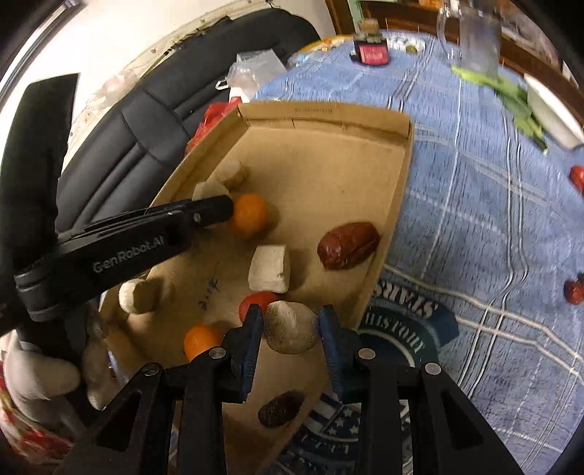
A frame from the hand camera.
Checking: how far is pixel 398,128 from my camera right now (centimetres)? 16 cm
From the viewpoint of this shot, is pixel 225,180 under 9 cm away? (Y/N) N
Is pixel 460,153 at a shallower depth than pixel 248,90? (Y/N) Y
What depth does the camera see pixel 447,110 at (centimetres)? 18 cm
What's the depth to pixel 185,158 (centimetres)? 21 cm
